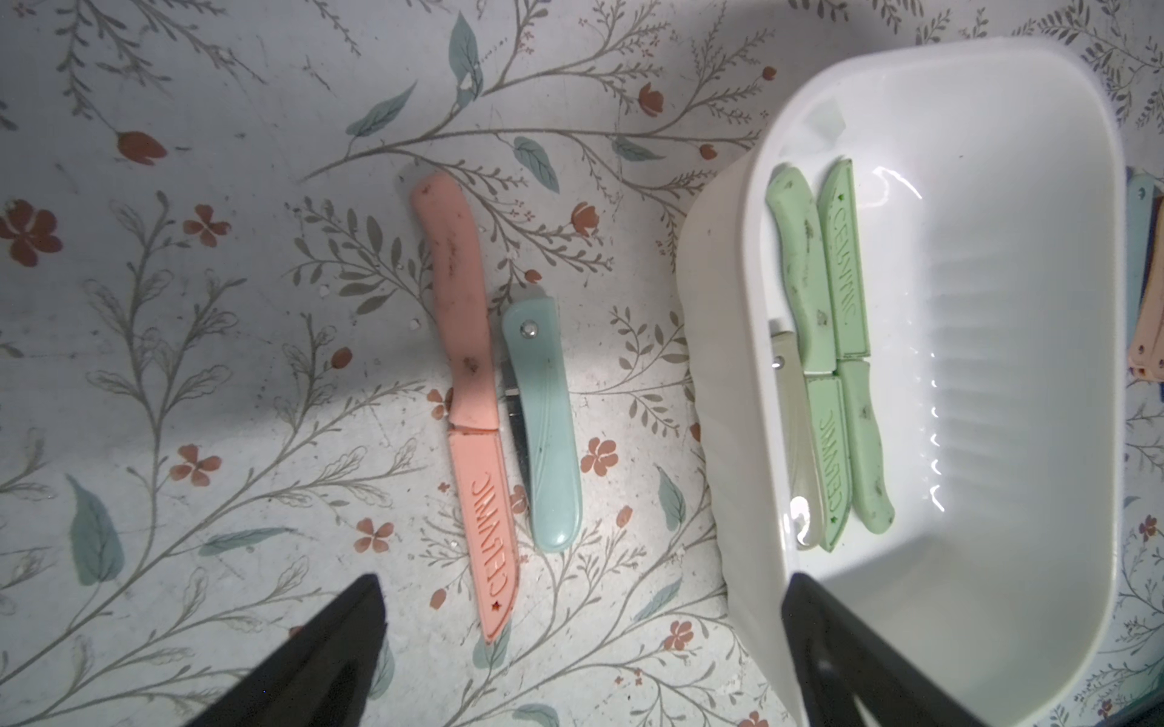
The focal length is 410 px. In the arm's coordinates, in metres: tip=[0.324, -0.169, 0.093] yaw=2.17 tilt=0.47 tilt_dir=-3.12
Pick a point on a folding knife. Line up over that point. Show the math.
Folding knife: pixel (545, 428)
Going straight down, the gripper lands at: (535, 487)
Error right in the image ≈ 0.004 m
Error up in the image ≈ 0.022 m
Image right, in the arm's axes = (cos(yaw), sin(yaw)) = (cos(2.17), sin(2.17)) = (-0.564, 0.826)
Image up, in the arm's axes = (-sin(yaw), cos(yaw)) = (-0.826, -0.564)
Move = error right * image right + error up * image up = 0.004 * (-0.564, 0.826) + 0.022 * (-0.826, -0.564) = (-0.020, -0.009) m
Target = tip + move = (0.324, -0.169) + (-0.020, -0.009) = (0.304, -0.178) m
Length of the move = sqrt((-0.020)^2 + (-0.009)^2) = 0.022 m
Lined up before moving (within 0.02 m)? 0.022 >= 0.02, so no
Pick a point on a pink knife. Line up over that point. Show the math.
Pink knife: pixel (466, 354)
Going straight down, the gripper lands at: (535, 487)
Error right in the image ≈ -0.025 m
Error up in the image ≈ 0.049 m
Image right, in the arm's axes = (cos(yaw), sin(yaw)) = (cos(2.17), sin(2.17)) = (-0.564, 0.826)
Image up, in the arm's axes = (-sin(yaw), cos(yaw)) = (-0.826, -0.564)
Move = error right * image right + error up * image up = -0.025 * (-0.564, 0.826) + 0.049 * (-0.826, -0.564) = (-0.026, -0.048) m
Target = tip + move = (0.324, -0.169) + (-0.026, -0.048) = (0.298, -0.217) m
Length of the move = sqrt((-0.026)^2 + (-0.048)^2) = 0.055 m
Lined up before moving (within 0.02 m)? 0.055 >= 0.02, so no
